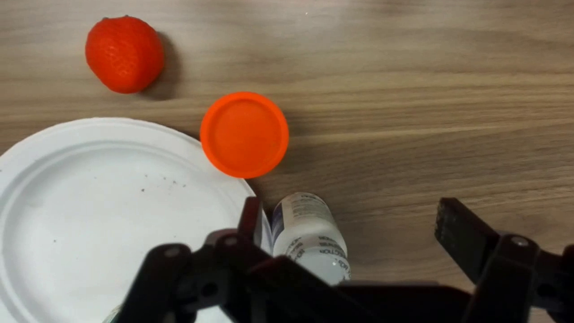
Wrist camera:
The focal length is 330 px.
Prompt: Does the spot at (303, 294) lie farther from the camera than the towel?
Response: No towel in view, so I can't say.

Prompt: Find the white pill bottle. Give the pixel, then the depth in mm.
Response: (310, 233), 190 millimetres

